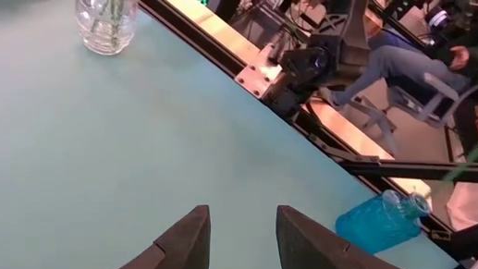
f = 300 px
Along the approach axis only, how far from the fingertips to the blue vase at pixel column 379, row 220 in millimeters? Answer: approx. 228 mm
Tell me whether the blue vase at pixel column 379, row 220 sits left of the fingers. Answer yes or no. Answer: no
